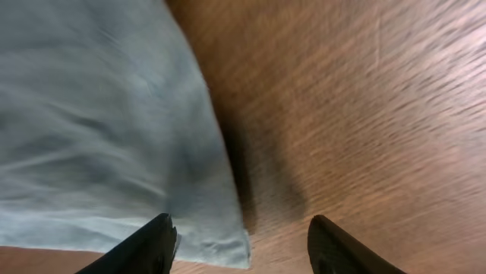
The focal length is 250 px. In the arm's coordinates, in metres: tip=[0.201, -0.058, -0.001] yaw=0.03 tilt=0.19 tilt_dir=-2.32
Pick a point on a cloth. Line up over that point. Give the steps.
Cloth: pixel (114, 159)
Where the gripper would land: (241, 219)
Offset right in the picture ≈ -0.050 m
Offset up in the picture ≈ 0.023 m
Picture right, in the arm's axes = (cos(yaw), sin(yaw)) = (cos(0.03), sin(0.03)) = (1.000, 0.030)
Picture up, in the arm's axes = (-sin(yaw), cos(yaw)) = (-0.030, 1.000)
Move = offset right × picture right + offset up × picture up = -0.050 × (1.000, 0.030) + 0.023 × (-0.030, 1.000) = (-0.051, 0.021) m
New position = tip + move = (0.201, -0.058) + (-0.051, 0.021) = (0.150, -0.037) m
Length of the move = √((-0.051)² + 0.021²) = 0.055 m
Lined up already (within 0.02 m)? 0.055 ≥ 0.02, so no
